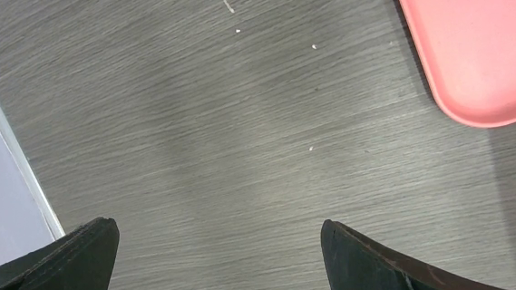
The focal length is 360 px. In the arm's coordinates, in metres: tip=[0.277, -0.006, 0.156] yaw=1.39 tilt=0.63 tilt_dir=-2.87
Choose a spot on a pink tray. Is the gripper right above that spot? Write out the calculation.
Pink tray: pixel (458, 4)
Spot straight below the gripper: (275, 150)
Error right in the picture ≈ 0.107 m
Error up in the picture ≈ 0.100 m
Picture right, in the arm's axes = (cos(yaw), sin(yaw)) = (cos(1.39), sin(1.39)) = (0.180, 0.984)
Picture up, in the arm's axes = (-sin(yaw), cos(yaw)) = (-0.984, 0.180)
Move = error right * picture right + error up * picture up = 0.107 * (0.180, 0.984) + 0.100 * (-0.984, 0.180) = (-0.079, 0.123) m
Goal = tip + move = (0.277, -0.006) + (-0.079, 0.123) = (0.198, 0.117) m
Length of the move = sqrt((-0.079)^2 + 0.123^2) = 0.146 m
Lined up (within 0.02 m)? 0.146 >= 0.02, so no
